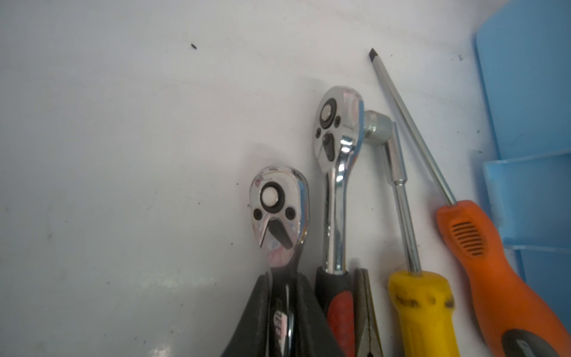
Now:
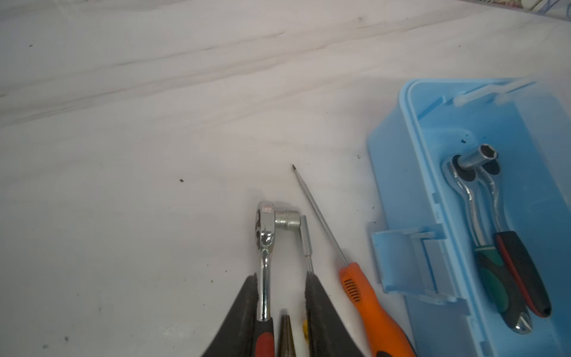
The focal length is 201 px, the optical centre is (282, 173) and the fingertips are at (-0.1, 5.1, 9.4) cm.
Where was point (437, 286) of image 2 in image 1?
out of view
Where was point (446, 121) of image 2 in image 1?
out of view
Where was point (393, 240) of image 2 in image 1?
[520, 172]
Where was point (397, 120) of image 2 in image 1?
out of view
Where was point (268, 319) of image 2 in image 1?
[344, 272]
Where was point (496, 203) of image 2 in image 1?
out of view
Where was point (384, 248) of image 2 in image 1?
[504, 184]
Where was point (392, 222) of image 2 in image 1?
[511, 149]
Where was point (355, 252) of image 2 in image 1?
[456, 189]
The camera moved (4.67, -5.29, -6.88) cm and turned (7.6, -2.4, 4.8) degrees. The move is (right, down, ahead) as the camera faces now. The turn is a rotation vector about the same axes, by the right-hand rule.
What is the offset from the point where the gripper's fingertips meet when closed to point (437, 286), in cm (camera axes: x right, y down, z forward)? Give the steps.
Same point in image 1: out of view, so can't triangulate
Depth ≈ 13.3 cm
Right of the camera ≈ 10.3 cm
Down from the camera ≈ 7.1 cm
Offset = (right, down, depth) − fingertips = (10.3, 7.1, 13.3) − (-0.1, 5.1, 9.4) = (10.4, 2.0, 3.9) cm
Between the fingers? no
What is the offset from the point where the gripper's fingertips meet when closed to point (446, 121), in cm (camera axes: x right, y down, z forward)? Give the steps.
Same point in image 1: out of view, so can't triangulate
Depth ≈ 22.7 cm
Right of the camera ≈ 18.6 cm
Down from the camera ≈ -5.5 cm
Offset = (right, down, depth) − fingertips = (18.6, -5.5, 22.7) − (-0.1, 5.1, 9.4) = (18.7, -10.6, 13.3) cm
Between the fingers? no
